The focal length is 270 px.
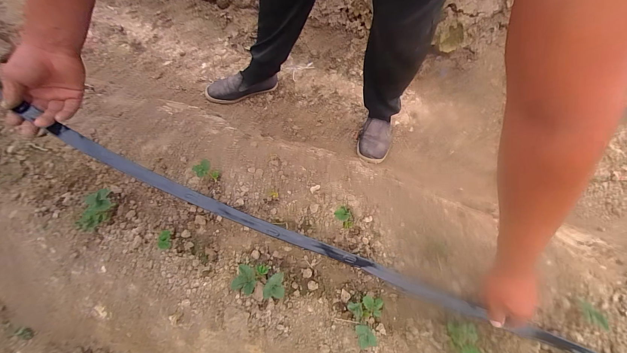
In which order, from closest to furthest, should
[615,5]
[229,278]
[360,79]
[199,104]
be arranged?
[615,5]
[229,278]
[199,104]
[360,79]

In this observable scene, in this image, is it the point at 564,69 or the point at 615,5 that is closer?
the point at 615,5

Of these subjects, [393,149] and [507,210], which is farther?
[393,149]

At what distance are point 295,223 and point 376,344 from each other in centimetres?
28.3

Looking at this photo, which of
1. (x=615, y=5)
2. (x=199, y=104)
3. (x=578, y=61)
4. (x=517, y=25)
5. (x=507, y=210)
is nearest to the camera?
(x=615, y=5)

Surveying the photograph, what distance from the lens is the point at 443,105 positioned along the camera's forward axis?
1.101m

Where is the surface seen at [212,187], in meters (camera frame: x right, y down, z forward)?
(-0.222, 0.024, 0.591)

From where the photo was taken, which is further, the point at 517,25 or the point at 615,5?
the point at 517,25

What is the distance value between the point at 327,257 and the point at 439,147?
0.709 metres

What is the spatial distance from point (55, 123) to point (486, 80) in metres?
1.353

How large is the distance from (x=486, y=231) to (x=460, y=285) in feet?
0.502

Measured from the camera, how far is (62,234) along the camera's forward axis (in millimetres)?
569

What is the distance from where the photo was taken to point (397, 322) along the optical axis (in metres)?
0.540

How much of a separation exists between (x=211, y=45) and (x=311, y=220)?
995 millimetres

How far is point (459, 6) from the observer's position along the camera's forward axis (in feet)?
3.282

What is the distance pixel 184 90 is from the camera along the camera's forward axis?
1.044m

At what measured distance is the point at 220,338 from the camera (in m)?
0.565

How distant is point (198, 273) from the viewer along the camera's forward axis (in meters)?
0.552

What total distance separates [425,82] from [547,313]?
0.903 meters

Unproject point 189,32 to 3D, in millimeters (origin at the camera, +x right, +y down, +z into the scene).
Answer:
(-550, -636, 1191)

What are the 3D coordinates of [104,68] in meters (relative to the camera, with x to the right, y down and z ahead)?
(-0.815, -0.420, 1.050)

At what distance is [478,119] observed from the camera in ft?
3.544

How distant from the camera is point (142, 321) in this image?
578 millimetres
